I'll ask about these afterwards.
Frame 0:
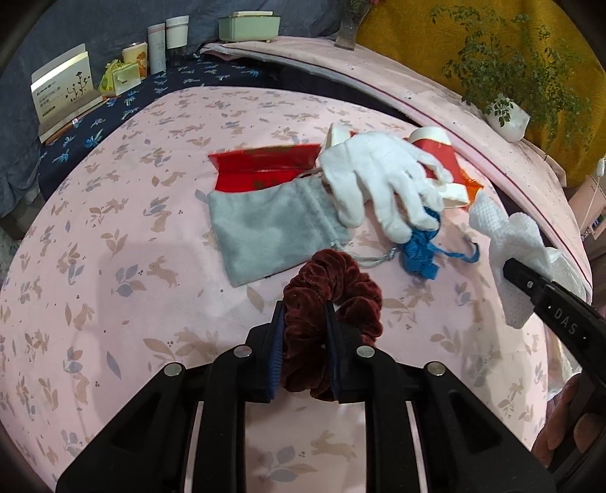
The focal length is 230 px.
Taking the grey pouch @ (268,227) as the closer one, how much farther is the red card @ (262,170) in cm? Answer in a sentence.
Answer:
The depth gap between the grey pouch @ (268,227) and the farther red card @ (262,170) is 2.8 centimeters.
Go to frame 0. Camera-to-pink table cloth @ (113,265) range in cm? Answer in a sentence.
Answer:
The estimated depth of the pink table cloth @ (113,265) from the camera is 14.1 centimeters.
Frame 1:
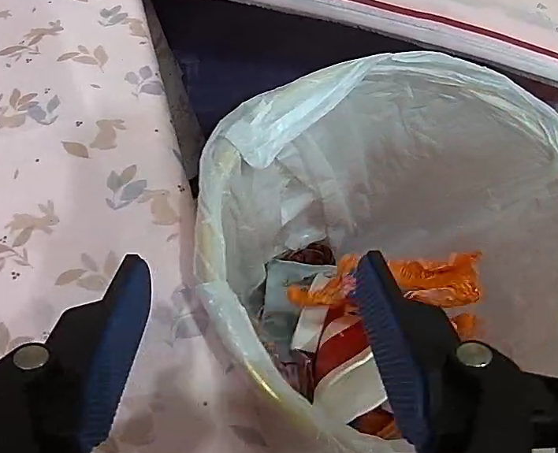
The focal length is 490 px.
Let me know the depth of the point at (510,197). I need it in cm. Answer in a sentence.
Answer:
Looking through the camera, the point at (510,197) is about 33.2 centimeters away.
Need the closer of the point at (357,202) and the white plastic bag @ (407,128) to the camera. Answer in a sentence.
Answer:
Out of the point at (357,202) and the white plastic bag @ (407,128), closest to the camera is the white plastic bag @ (407,128).
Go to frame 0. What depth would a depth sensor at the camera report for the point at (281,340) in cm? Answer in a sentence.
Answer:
Relative to the camera, the point at (281,340) sits at a depth of 9.6 centimeters.
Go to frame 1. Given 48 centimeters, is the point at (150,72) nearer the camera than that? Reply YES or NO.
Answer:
YES
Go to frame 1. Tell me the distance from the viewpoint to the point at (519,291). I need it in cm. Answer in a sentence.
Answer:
Measured from the camera, the point at (519,291) is 33.8 centimeters away.
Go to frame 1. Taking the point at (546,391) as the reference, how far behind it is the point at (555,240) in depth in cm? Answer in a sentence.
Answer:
Relative to the point at (546,391), the point at (555,240) is further back by 22.3 centimeters.
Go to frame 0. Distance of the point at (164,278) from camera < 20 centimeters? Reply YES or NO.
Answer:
YES
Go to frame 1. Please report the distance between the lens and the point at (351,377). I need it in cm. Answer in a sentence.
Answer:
The distance from the camera to the point at (351,377) is 29.8 centimeters.
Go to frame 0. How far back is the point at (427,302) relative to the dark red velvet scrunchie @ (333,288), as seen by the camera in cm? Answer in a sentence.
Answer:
Along the optical axis, the point at (427,302) is offset behind the dark red velvet scrunchie @ (333,288) by 3.5 centimeters.
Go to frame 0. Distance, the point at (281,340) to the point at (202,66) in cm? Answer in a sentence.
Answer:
The distance from the point at (281,340) to the point at (202,66) is 83.5 centimeters.
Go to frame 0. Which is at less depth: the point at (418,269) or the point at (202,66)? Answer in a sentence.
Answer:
Between the point at (418,269) and the point at (202,66), the one more in the foreground is the point at (418,269).
